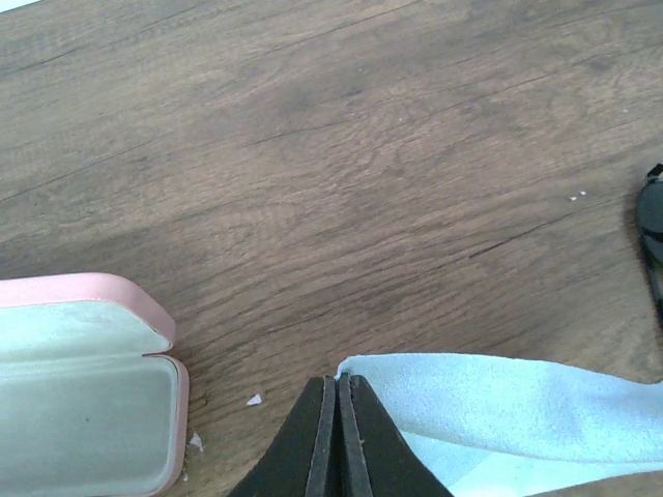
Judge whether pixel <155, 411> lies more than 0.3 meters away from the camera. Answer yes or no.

no

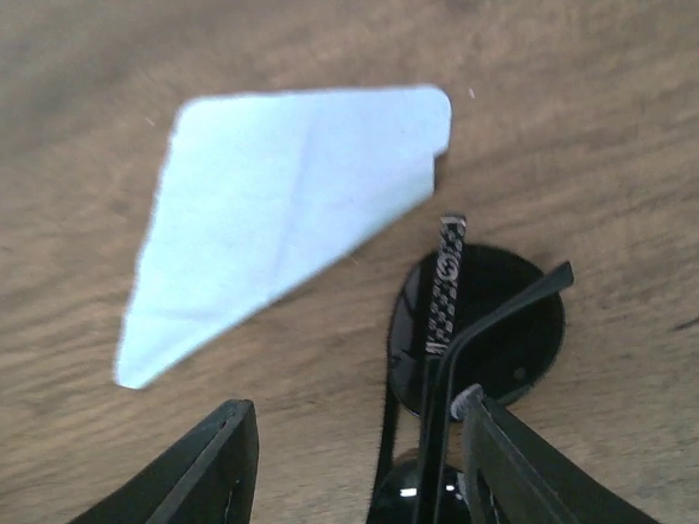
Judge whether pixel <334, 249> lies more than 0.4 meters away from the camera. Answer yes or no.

no

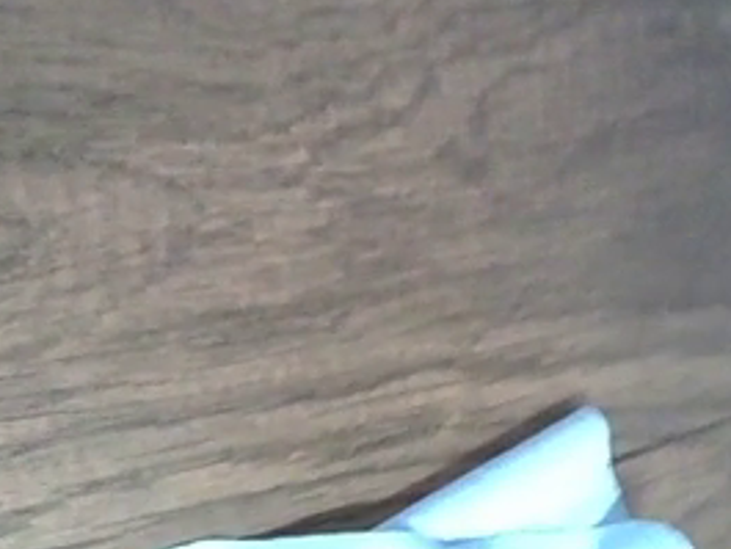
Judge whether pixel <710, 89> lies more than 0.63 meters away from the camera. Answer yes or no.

no

